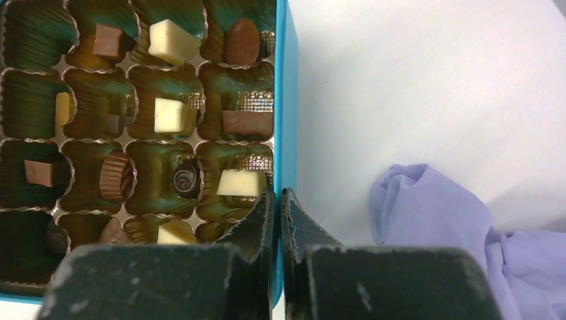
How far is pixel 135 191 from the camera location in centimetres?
17.6

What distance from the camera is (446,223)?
16.7 centimetres

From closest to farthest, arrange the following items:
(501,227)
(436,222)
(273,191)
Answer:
(273,191), (436,222), (501,227)

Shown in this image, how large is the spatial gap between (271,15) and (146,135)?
10.5 cm

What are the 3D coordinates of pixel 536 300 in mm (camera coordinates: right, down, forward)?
(141, 77, 158)

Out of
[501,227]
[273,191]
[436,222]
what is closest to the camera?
[273,191]

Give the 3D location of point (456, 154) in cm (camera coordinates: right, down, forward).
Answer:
(14.3, -0.5, 23.4)

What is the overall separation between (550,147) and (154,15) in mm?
314

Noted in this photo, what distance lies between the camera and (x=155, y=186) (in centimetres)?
18.2

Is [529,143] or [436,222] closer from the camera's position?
[436,222]

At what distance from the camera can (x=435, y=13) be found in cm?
23.7

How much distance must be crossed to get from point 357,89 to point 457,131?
3.51 inches

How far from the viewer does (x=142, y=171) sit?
17.9 centimetres

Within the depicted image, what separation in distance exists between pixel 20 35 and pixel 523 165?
1.201ft

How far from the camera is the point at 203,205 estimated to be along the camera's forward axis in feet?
0.569

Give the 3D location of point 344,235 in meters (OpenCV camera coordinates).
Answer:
(0.050, 0.059, 0.229)

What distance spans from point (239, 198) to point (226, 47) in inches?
3.57

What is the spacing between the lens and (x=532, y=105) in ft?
0.778

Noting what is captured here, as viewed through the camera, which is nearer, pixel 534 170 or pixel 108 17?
pixel 108 17

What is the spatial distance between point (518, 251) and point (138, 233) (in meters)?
0.240

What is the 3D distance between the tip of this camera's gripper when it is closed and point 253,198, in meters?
0.029

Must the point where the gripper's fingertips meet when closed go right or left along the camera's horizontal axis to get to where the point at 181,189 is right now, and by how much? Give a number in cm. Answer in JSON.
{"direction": "left", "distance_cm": 6.0}

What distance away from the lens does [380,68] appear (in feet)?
0.768

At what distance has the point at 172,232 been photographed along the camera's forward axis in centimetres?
16.5

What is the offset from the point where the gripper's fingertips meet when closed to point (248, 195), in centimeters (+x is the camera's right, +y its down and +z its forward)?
(-1.8, 0.3, 1.8)

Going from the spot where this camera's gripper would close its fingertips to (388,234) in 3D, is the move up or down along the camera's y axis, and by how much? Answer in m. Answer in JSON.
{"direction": "down", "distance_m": 0.025}

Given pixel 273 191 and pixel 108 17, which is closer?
pixel 273 191
